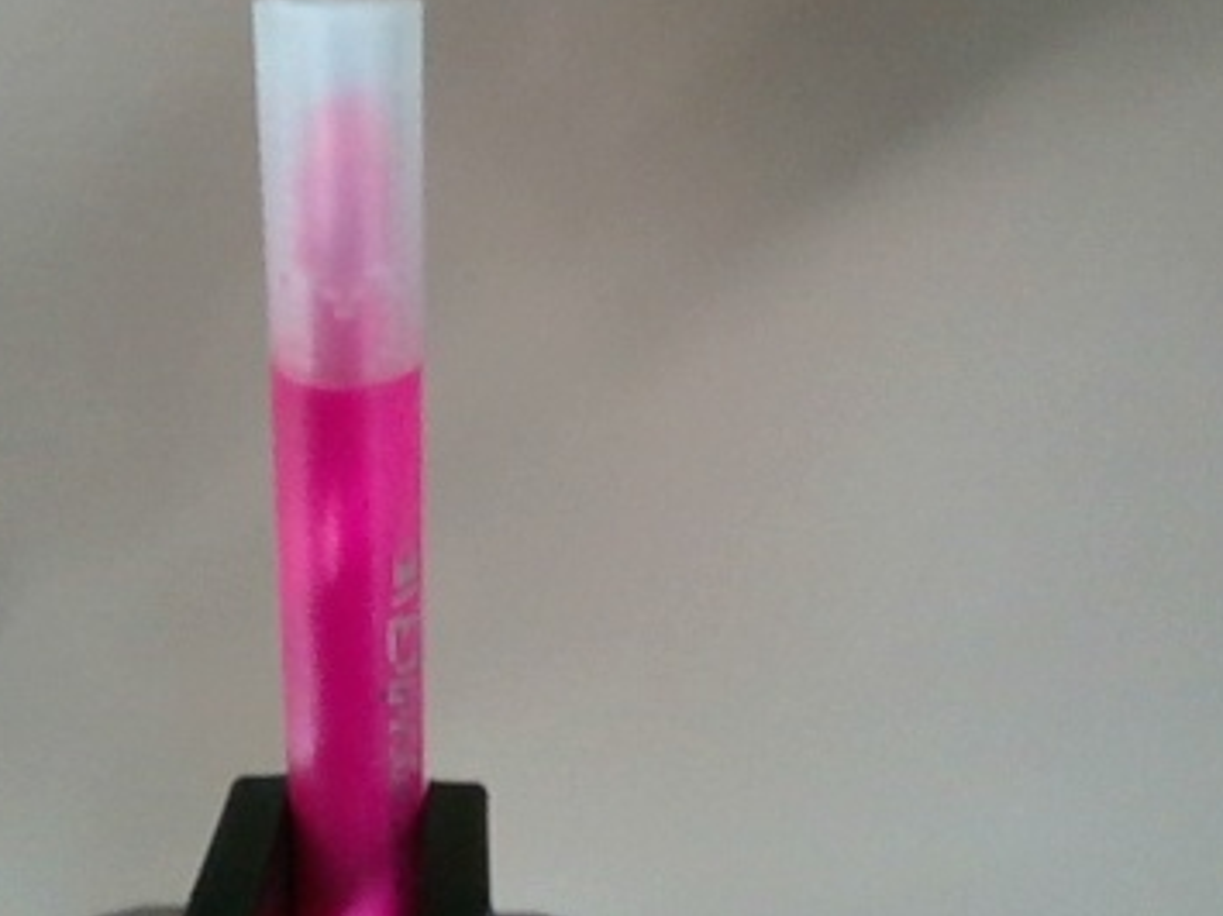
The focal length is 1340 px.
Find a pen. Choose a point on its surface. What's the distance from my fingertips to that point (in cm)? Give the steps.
Where the fingertips would meet: at (365, 862), depth ≈ 16.4 cm
Pen: at (332, 53), depth ≈ 11.6 cm
Forward = object depth - fingertip depth = 11.6 - 16.4 = -4.8 cm
Right of the fingertips ≈ 0.0 cm
Down from the fingertips ≈ -8.8 cm
Total distance = √(forward² + right² + down²) = √((-4.8)² + 0.0² + (-8.8)²) = 10.0 cm
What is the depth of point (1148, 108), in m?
0.221
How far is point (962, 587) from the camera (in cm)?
31.5
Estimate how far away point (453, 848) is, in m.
0.140
